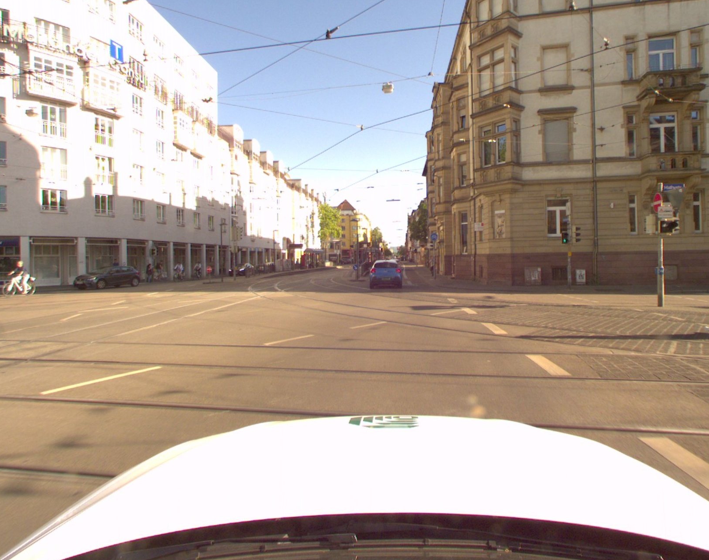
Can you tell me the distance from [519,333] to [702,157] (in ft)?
57.3

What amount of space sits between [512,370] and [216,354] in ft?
17.1

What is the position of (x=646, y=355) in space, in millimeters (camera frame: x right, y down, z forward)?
(4868, 1232, 6865)

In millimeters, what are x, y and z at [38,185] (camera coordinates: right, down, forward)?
(-20385, -6100, 28526)

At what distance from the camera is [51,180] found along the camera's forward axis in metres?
28.9

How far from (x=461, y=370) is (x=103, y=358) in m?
6.46

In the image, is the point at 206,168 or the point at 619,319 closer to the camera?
the point at 619,319

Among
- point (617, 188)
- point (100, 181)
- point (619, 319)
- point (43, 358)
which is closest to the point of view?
point (43, 358)

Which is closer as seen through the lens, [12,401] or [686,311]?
[12,401]

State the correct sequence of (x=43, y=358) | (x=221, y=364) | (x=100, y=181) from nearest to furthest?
(x=221, y=364) < (x=43, y=358) < (x=100, y=181)

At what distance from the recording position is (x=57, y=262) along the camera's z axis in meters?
32.0

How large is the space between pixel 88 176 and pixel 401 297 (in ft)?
84.0

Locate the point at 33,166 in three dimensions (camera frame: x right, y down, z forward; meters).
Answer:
(-20.61, -7.29, 28.29)

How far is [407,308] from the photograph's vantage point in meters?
13.9

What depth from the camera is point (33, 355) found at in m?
8.73

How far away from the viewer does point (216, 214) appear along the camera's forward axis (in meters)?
48.9

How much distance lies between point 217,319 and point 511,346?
8239mm

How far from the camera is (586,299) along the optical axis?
1571cm

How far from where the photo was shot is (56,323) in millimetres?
12797

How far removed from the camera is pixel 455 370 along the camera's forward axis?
653cm

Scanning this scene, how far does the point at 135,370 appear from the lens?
722cm

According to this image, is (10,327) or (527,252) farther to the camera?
(527,252)

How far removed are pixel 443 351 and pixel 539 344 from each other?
6.46ft
